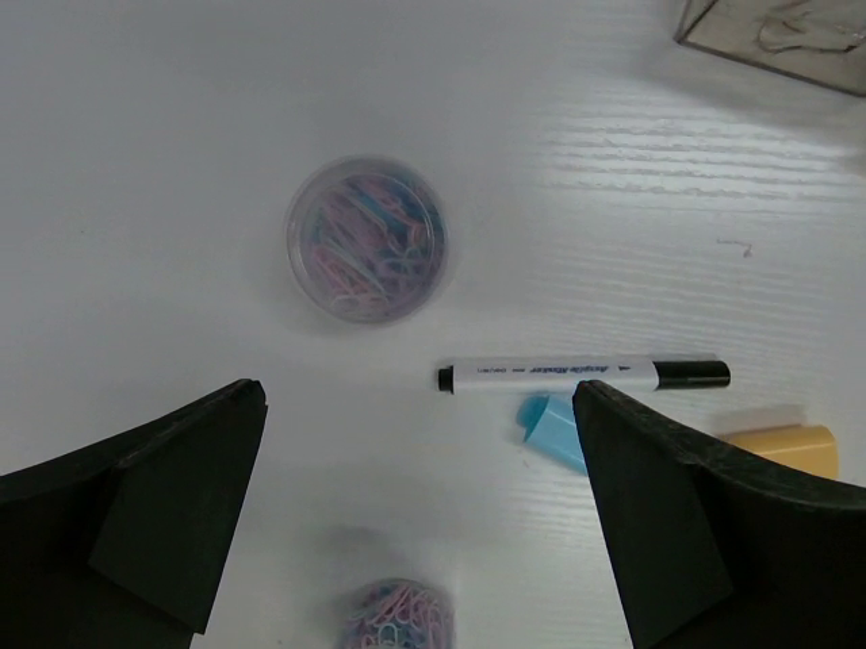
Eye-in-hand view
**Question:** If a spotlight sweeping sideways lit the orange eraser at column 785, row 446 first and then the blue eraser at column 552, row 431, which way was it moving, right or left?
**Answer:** left

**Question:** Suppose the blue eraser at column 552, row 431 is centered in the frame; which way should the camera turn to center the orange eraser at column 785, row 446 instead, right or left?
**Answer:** right

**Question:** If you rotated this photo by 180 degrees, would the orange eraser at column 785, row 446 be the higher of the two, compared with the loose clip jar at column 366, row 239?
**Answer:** yes

